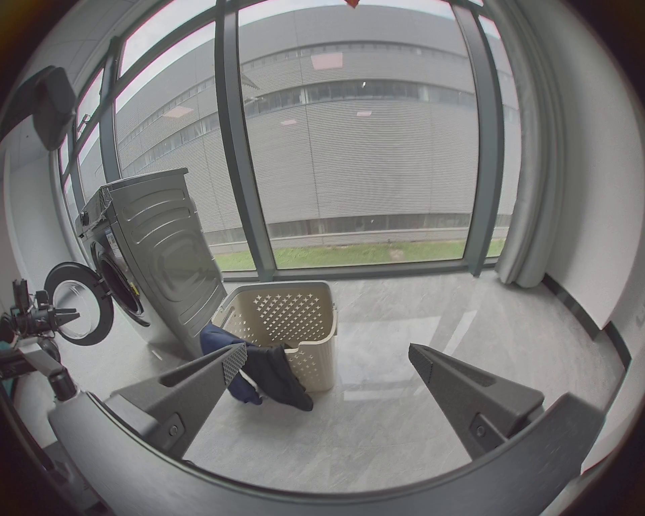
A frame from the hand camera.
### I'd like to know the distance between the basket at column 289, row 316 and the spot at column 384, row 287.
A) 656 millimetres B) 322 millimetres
A) 656 millimetres

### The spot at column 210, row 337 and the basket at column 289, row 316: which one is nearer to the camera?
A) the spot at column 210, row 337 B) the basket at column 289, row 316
A) the spot at column 210, row 337

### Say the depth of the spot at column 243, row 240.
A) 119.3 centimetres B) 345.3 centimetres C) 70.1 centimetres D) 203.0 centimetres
A) 119.3 centimetres

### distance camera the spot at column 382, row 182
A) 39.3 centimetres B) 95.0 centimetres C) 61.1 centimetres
B) 95.0 centimetres

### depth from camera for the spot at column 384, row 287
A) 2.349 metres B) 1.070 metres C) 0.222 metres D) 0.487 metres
B) 1.070 metres

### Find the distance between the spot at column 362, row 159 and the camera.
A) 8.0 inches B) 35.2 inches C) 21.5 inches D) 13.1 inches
B) 35.2 inches

